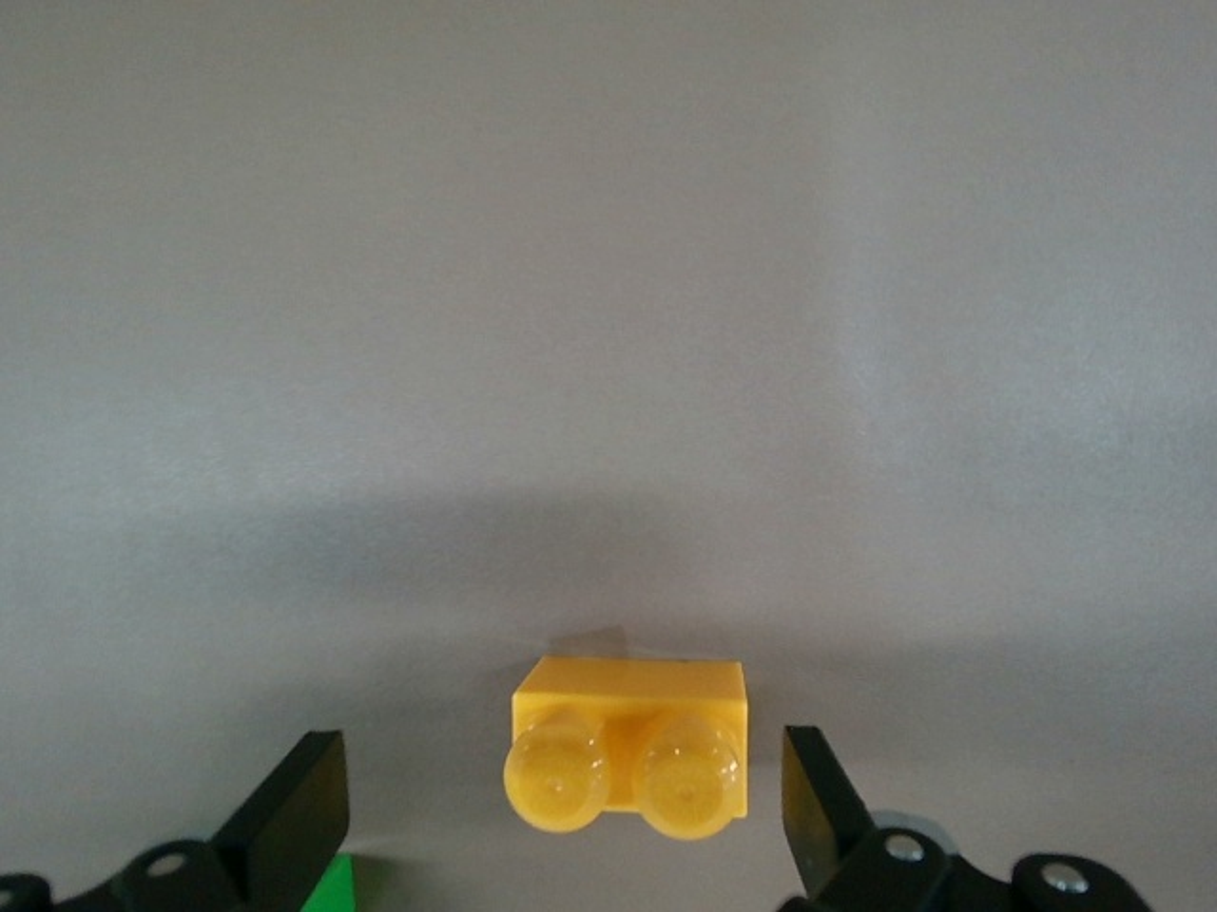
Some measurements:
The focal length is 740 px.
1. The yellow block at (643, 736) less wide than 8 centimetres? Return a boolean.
true
